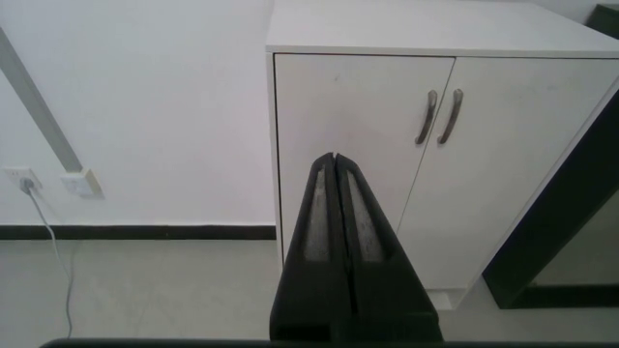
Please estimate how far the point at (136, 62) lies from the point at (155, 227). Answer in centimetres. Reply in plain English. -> The estimated distance from the point at (155, 227) to the point at (136, 62) is 55.7cm.
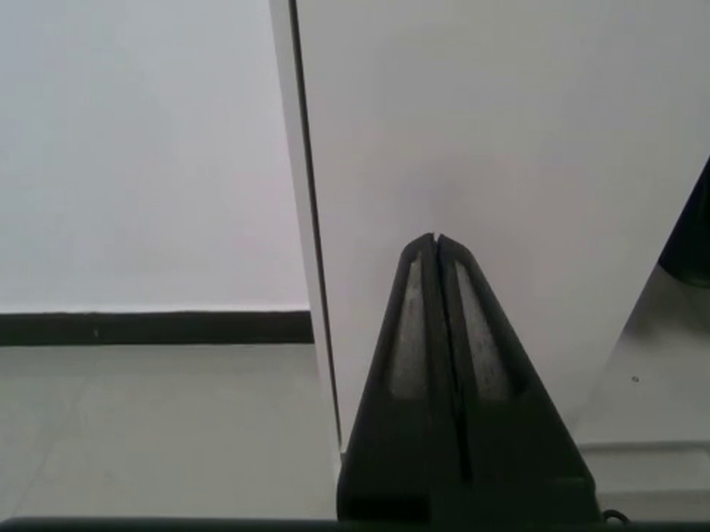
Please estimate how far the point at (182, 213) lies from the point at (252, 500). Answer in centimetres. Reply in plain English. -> The estimated distance from the point at (252, 500) to the point at (182, 213) is 37.3cm.
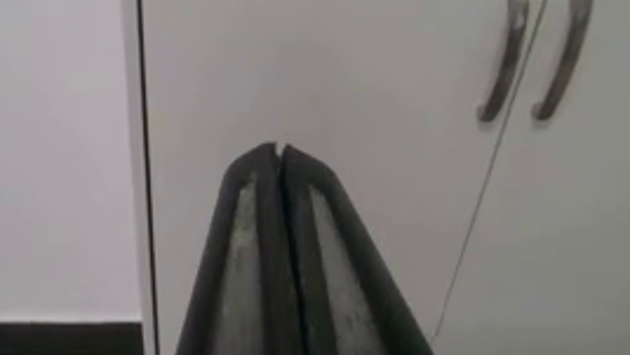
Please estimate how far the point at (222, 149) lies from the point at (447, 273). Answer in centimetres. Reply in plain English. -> The estimated distance from the point at (447, 273) to the point at (222, 149) is 22.8cm.
